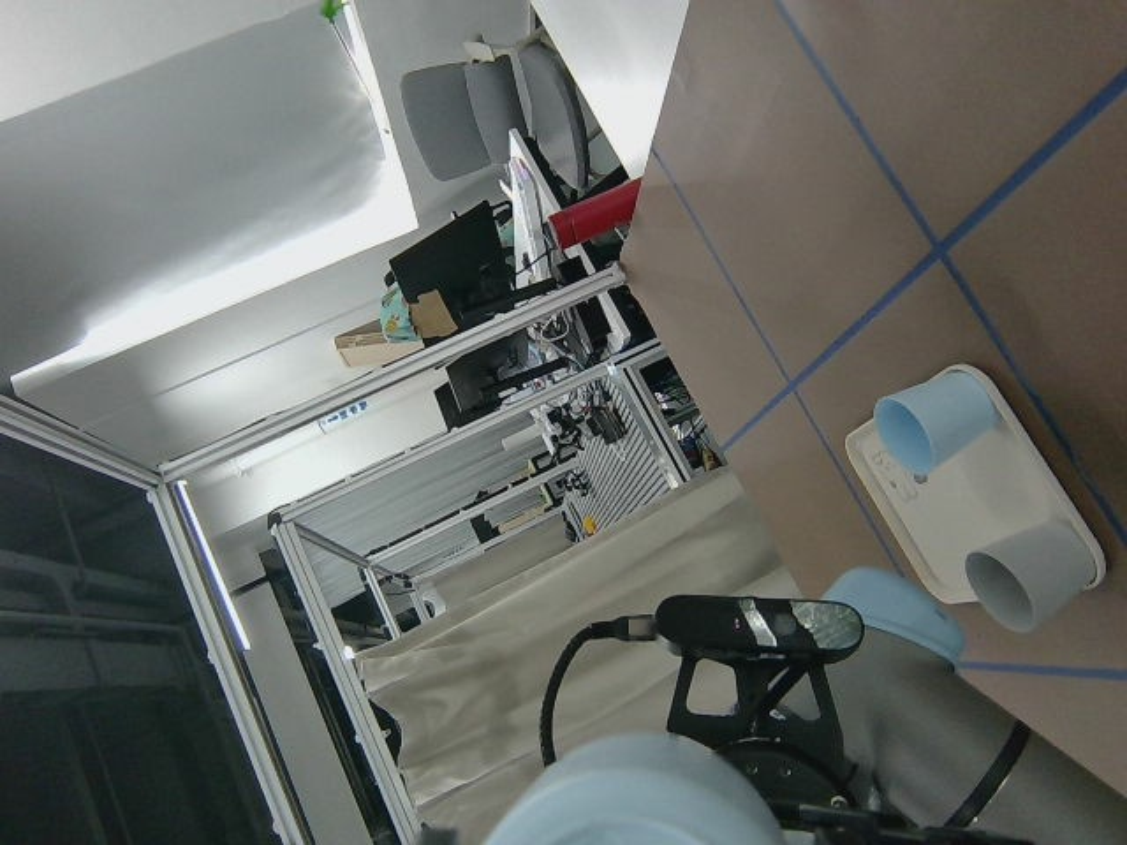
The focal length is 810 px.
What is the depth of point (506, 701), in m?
1.926
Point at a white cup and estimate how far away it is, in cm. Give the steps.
Pixel: (1039, 567)
Endpoints: (981, 601), (1086, 548)
Size in the image = sqrt((1086 - 981)**2 + (601 - 548)**2) = 118 px
Actual size ~ 9.5 cm
Depth = focal length * actual size / size in the image = 810 * 9.5 / 118 = 65.2 cm
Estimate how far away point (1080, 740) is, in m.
0.828
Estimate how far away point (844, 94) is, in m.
0.730
